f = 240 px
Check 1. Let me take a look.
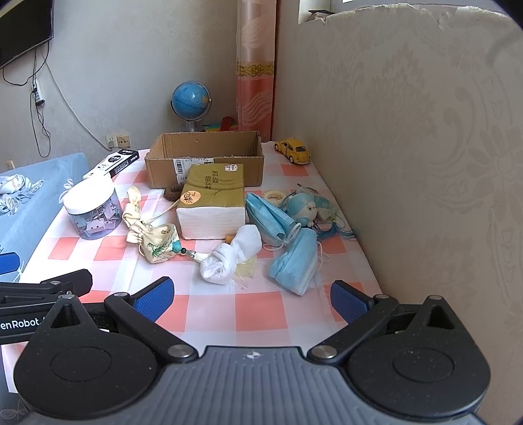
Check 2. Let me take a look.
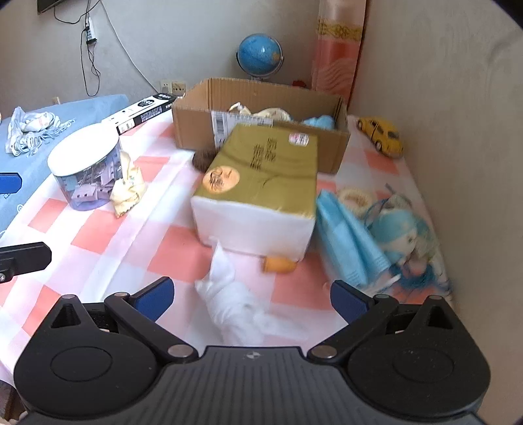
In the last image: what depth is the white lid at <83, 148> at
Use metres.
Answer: 0.22
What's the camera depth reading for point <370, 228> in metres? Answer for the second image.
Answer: 0.23
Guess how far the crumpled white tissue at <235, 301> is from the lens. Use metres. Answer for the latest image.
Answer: 0.15
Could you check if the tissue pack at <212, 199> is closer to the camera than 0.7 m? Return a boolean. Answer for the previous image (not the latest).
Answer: true
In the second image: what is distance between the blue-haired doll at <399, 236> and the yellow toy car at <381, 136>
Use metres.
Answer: 0.24
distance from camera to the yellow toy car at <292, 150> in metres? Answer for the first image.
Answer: 0.55
